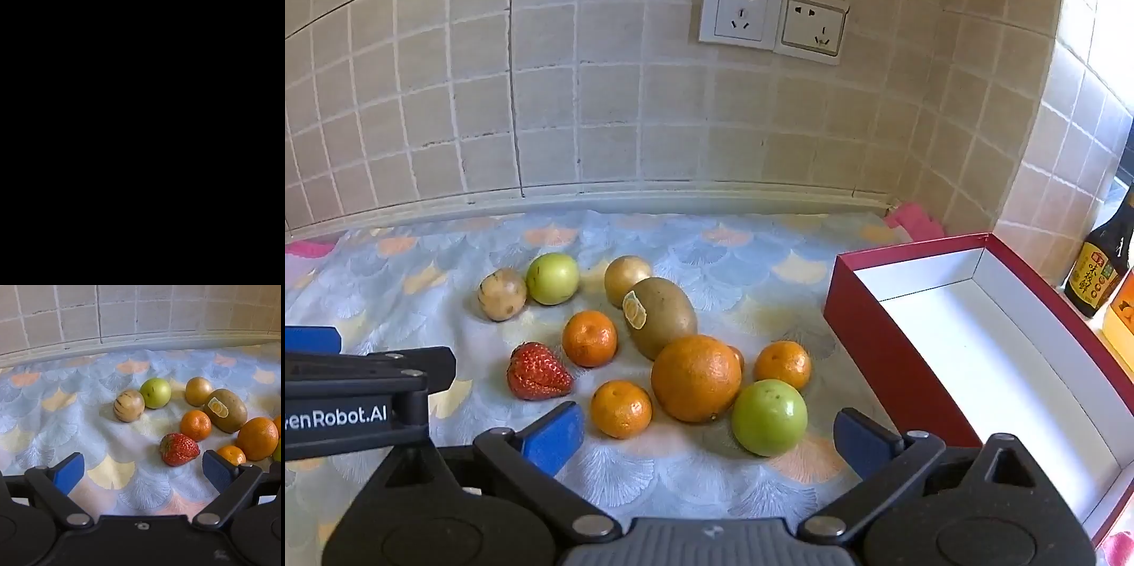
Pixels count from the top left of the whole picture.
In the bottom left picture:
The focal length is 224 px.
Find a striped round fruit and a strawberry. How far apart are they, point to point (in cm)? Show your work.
Striped round fruit: pixel (128, 405), depth: about 29.7 cm
Strawberry: pixel (179, 449), depth: about 24.4 cm
Gap across the image: about 7.7 cm
Depth gap = 29.7 - 24.4 = 5.3 cm
Distance = sqrt(gap across the image^2 + depth gap^2) = sqrt(7.7^2 + 5.3^2) = 9.3 cm
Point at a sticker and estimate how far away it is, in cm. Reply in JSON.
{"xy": [226, 411], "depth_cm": 28.8}
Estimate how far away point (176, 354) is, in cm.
44.7
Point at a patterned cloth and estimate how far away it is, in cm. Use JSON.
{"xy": [22, 419], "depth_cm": 30.3}
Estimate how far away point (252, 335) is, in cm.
51.1
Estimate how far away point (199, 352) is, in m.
0.462
